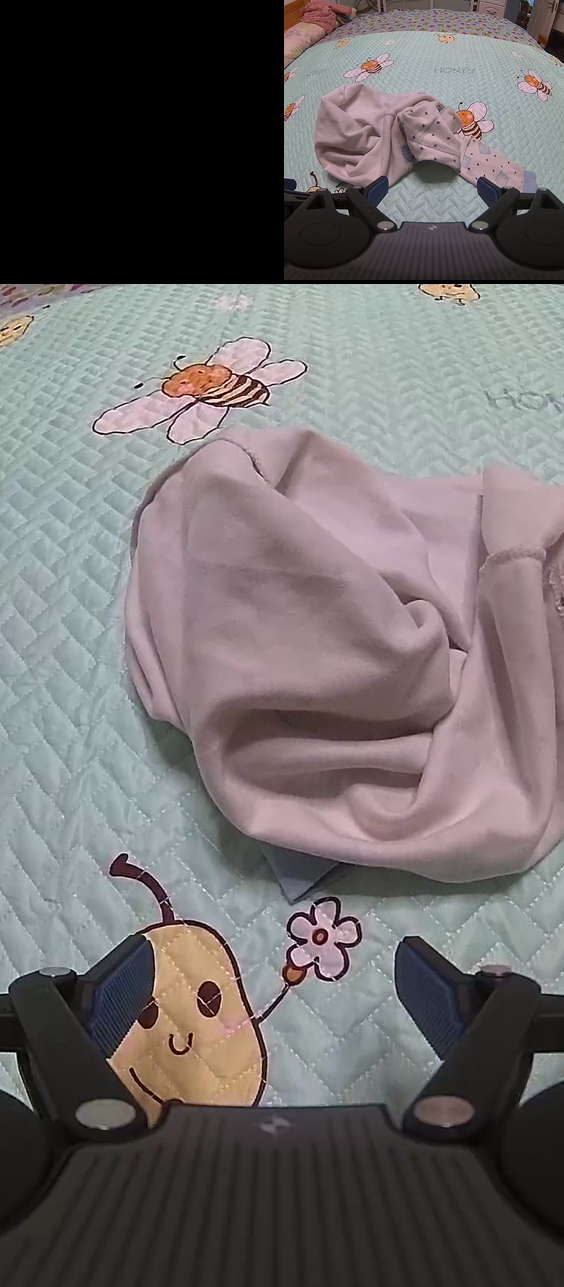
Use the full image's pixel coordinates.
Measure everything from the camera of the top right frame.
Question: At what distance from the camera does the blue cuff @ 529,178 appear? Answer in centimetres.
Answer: The depth is 25.2 cm.

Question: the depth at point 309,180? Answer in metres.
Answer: 0.273 m.

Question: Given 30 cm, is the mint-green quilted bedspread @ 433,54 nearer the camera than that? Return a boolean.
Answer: false

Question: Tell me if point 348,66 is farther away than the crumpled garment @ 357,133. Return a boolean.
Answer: true

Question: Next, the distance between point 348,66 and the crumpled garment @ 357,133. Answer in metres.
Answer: Close to 0.428 m.

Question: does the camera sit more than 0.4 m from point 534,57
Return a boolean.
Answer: true

